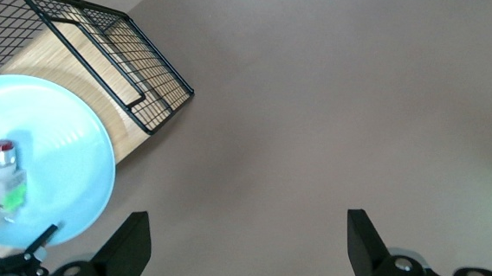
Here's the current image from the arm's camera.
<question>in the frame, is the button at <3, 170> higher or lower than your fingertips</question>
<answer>higher</answer>
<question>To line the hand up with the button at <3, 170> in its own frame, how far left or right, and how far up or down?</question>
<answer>left 10.4 inches, down 1.6 inches</answer>
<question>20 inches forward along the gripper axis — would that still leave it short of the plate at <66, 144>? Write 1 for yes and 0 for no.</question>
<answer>0</answer>
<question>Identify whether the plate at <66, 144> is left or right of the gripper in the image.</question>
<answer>left</answer>
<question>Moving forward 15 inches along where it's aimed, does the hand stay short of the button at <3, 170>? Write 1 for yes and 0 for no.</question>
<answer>0</answer>
